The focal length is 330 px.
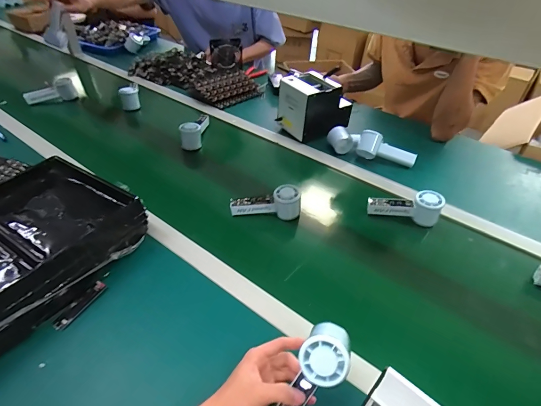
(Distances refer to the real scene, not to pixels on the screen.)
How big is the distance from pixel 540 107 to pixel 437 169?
508 millimetres

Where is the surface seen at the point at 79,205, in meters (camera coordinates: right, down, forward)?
(-0.356, 0.004, 0.614)

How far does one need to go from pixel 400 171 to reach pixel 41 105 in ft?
3.773

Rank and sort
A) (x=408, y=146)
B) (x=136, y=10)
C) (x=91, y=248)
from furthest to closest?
(x=136, y=10)
(x=408, y=146)
(x=91, y=248)

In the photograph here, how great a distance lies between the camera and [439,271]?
74.9cm

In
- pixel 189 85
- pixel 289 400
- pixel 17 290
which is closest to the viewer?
pixel 289 400

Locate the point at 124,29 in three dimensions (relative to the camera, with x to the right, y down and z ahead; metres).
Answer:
(-0.635, -0.755, 1.429)

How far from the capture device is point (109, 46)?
4.392 feet

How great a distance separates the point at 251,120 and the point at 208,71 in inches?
10.71

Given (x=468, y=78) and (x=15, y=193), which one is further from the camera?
(x=468, y=78)

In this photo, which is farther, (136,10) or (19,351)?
(136,10)

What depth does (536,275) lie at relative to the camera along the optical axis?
604mm

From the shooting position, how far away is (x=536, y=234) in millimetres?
767

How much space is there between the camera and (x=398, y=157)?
85.1 centimetres

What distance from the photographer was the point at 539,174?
861mm

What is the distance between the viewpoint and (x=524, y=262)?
2.048 feet

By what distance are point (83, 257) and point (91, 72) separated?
124.0cm

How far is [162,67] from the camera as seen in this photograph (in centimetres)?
118.0

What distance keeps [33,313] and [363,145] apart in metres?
0.780

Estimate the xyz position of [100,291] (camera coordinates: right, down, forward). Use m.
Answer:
(-0.299, 0.155, 0.576)

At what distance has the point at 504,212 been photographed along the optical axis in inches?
31.63

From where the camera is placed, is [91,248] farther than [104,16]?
No

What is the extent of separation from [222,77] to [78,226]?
729 mm
